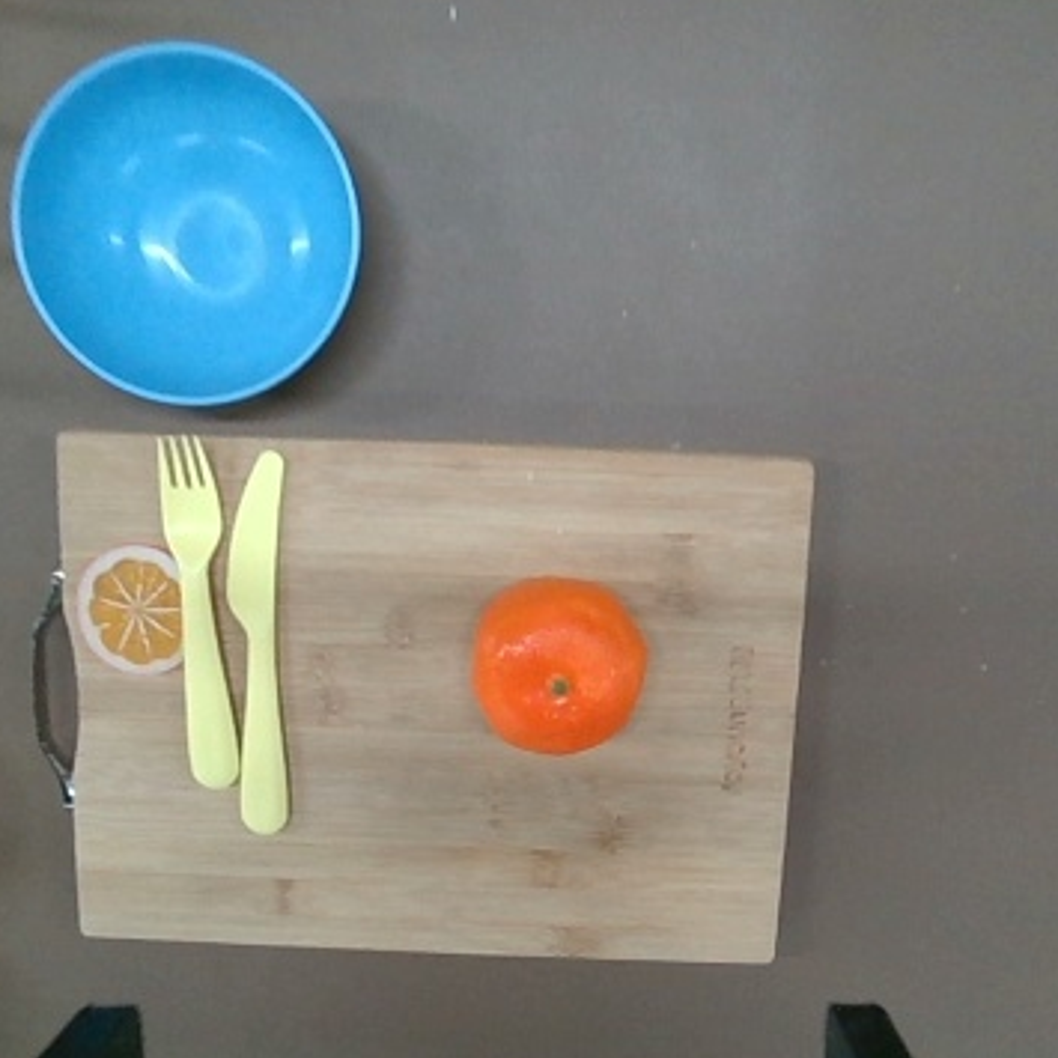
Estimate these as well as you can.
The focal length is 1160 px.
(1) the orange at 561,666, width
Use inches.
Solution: 2.8 in.
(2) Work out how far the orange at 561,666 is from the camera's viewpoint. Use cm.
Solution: 46.0 cm.
